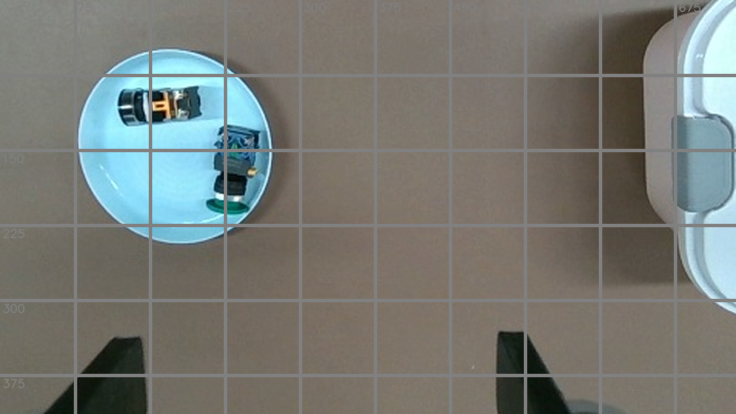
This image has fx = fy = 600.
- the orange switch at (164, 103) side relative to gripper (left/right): Left.
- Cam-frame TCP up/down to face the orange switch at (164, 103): Up.
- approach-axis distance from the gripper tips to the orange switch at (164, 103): 37.4 cm.
